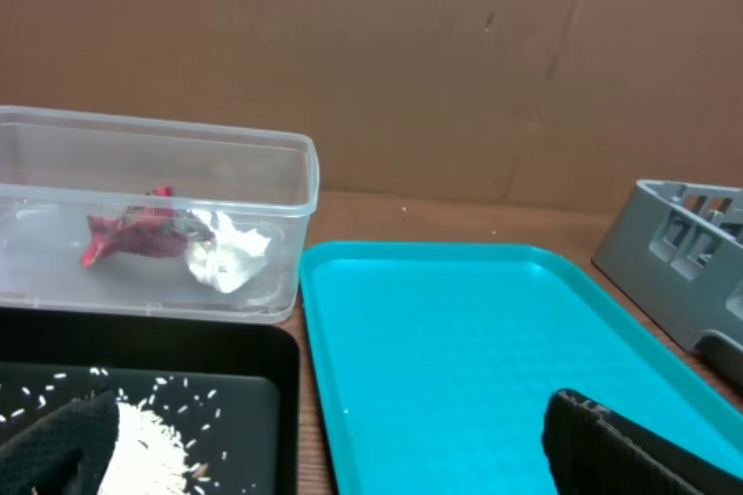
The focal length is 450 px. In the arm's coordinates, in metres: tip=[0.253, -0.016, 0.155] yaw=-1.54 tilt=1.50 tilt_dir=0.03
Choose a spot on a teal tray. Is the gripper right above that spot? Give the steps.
Teal tray: at (458, 329)
Where the gripper would land: below the image
Gap right in the image ≈ 0.131 m
Gap up in the image ≈ 0.235 m
Image right, in the arm's axes = (cos(yaw), sin(yaw)) = (cos(-1.54), sin(-1.54)) = (0.031, -1.000)
Image up, in the arm's axes = (-sin(yaw), cos(yaw)) = (1.000, 0.031)
Move = gap right × image right + gap up × image up = 0.131 × (0.031, -1.000) + 0.235 × (1.000, 0.031) = (0.239, -0.124) m
Goal = tip + move = (0.253, -0.016) + (0.239, -0.124) = (0.492, -0.140) m
Distance to move = √(0.239² + (-0.124)²) = 0.269 m
Lined up (within 0.02 m)? 0.269 ≥ 0.02, so no
